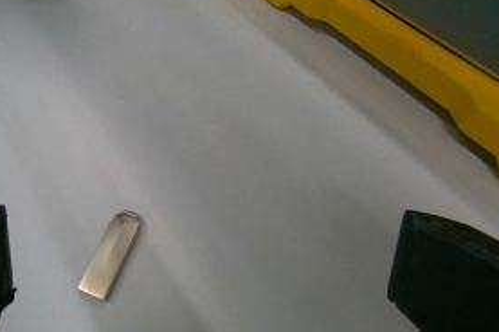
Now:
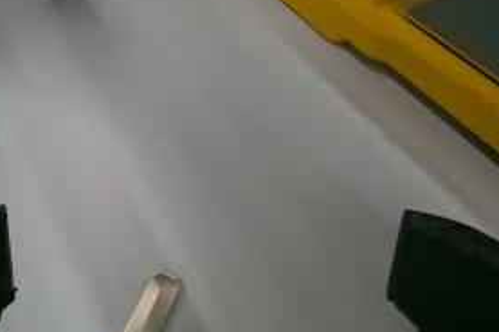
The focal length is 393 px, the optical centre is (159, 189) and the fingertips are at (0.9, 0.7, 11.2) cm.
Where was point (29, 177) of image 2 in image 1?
[4, 143]
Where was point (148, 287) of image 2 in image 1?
[111, 224]
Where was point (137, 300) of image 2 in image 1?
[101, 236]
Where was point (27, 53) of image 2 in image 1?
[0, 34]
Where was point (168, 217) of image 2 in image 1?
[129, 165]
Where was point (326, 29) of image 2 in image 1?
out of view
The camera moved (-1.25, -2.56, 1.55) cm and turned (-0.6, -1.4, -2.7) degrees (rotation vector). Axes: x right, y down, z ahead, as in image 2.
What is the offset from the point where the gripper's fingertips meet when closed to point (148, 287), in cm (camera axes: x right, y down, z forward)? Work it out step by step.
Same point in image 1: (111, 224)
Lens distortion: small
Corrected for the turn = (111, 224) rotated by (0.6, 1.4, 2.7) degrees = (119, 218)
Disparity in y = 218 - 287 = -69 px
Pixels from centre = 218 - 189 = 29 px
Depth = (focal length * move down - pixels from centre * move ahead) / disparity = (393 * (-2.56) - 29 * 1.55) / (-69) = (-1006.08 - 44.95) / (-69) = -1051.03 / (-69) = 15.2 cm
Right of the camera = (x - centre x) * depth / focal length = (148 - 159) * 15.2 / 393 = -0.4 cm
Down from the camera = (y - centre y) * depth / focal length = (287 - 189) * 15.2 / 393 = 3.8 cm
Offset = (right, down, depth) - fingertips = (-0.4, 3.8, 15.2) - (0.9, 0.7, 11.2) = (-1.3, 3.1, 4.0) cm
Between the fingers? no
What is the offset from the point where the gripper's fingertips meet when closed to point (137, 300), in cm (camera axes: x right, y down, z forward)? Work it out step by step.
Same point in image 1: (101, 236)
Lens distortion: small
Corrected for the turn = (101, 236) rotated by (0.6, 1.4, 2.7) degrees = (109, 229)
Disparity in y = 229 - 300 = -71 px
Pixels from centre = 229 - 189 = 40 px
Depth = (focal length * move down - pixels from centre * move ahead) / disparity = (393 * (-2.56) - 40 * 1.55) / (-71) = (-1006.08 - 62) / (-71) = -1068.08 / (-71) = 15.0 cm
Right of the camera = (x - centre x) * depth / focal length = (137 - 159) * 15.0 / 393 = -0.8 cm
Down from the camera = (y - centre y) * depth / focal length = (300 - 189) * 15.0 / 393 = 4.2 cm
Offset = (right, down, depth) - fingertips = (-0.8, 4.2, 15.0) - (0.9, 0.7, 11.2) = (-1.7, 3.5, 3.8) cm
Between the fingers? no
